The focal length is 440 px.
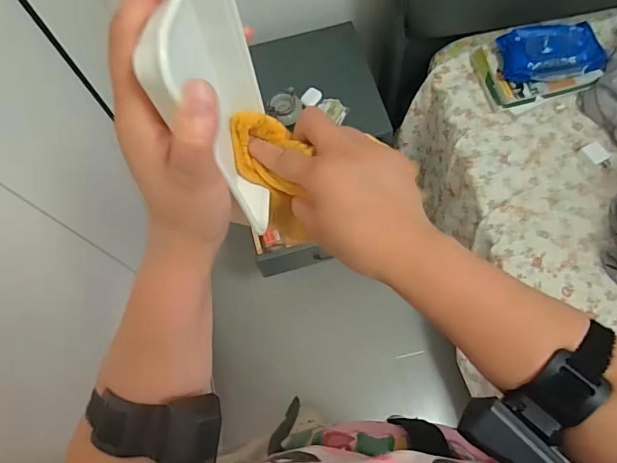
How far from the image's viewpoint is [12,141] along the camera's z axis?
30.32 inches

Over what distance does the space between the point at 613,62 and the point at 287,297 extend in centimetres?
106.3

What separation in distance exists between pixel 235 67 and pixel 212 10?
0.044 meters

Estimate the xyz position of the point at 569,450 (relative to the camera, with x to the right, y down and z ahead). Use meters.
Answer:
(0.172, 0.144, 0.277)

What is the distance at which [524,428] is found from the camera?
0.890 feet

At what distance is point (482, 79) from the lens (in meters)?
1.138

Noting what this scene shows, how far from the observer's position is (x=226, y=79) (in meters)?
0.322

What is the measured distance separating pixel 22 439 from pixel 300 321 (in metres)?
0.963

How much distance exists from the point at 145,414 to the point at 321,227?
0.569 ft

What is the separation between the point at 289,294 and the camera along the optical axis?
54.80 inches

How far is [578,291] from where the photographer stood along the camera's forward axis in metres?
0.953

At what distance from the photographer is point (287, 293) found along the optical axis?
4.562 ft

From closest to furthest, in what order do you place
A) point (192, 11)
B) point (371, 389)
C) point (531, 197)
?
point (192, 11) < point (531, 197) < point (371, 389)

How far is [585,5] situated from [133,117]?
1288 millimetres

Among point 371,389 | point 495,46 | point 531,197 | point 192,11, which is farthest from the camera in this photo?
point 371,389

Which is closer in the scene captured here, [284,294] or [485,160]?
[485,160]

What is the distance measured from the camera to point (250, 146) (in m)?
0.355

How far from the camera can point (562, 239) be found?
978 millimetres

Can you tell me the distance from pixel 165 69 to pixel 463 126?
1.012 metres

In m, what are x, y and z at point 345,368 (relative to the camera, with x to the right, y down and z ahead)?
(0.116, 0.427, 1.345)

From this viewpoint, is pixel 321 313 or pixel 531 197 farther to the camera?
pixel 321 313

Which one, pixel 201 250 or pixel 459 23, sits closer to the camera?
pixel 201 250

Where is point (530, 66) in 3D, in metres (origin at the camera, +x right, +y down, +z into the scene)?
(0.541, -0.398, 1.084)
